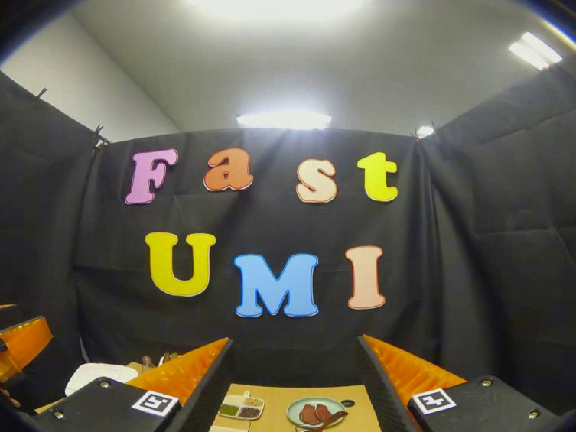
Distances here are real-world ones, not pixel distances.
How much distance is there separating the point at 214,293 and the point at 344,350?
0.64 metres

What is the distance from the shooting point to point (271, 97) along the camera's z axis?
2686 millimetres

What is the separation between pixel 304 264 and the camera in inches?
40.56

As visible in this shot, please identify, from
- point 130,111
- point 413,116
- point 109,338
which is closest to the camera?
point 109,338

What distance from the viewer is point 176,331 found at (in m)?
0.92

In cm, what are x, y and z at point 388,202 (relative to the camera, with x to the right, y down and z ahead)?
(48.9, -8.4, 112.9)

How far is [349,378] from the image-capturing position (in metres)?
0.86

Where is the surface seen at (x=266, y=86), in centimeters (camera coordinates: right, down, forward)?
(-25.8, -171.0, 248.3)

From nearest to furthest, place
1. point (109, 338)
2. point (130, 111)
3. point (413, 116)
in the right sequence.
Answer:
point (109, 338)
point (130, 111)
point (413, 116)

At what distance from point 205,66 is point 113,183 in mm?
1871

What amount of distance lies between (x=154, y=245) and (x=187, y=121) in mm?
2767

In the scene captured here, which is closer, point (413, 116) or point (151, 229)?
point (151, 229)

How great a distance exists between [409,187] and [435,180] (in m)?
0.15

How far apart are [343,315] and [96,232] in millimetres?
1261

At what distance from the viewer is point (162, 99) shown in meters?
2.44

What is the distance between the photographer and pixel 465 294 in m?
0.74

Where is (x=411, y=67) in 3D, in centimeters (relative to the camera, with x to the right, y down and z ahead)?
(126.9, -184.0, 189.7)

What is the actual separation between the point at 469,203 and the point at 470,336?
0.62m

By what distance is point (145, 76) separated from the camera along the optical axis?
1.95m

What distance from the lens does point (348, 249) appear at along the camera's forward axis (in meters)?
1.05

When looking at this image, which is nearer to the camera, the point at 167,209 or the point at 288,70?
the point at 167,209

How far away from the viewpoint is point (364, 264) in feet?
3.37
